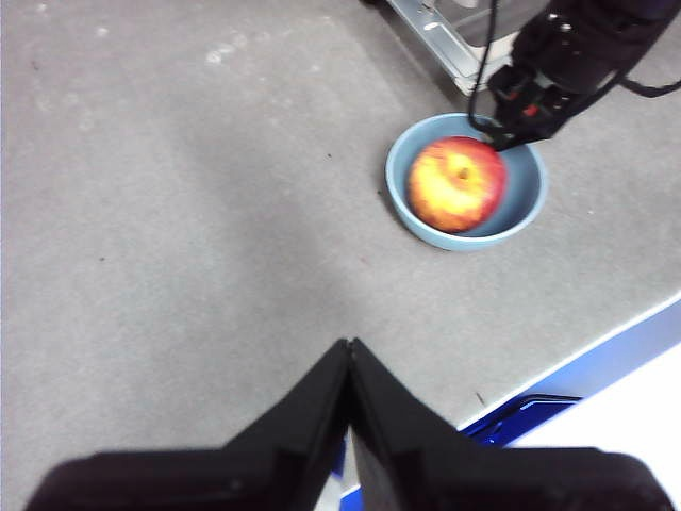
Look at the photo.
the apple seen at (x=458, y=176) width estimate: 7.1 centimetres
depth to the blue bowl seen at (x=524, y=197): 38.3 centimetres
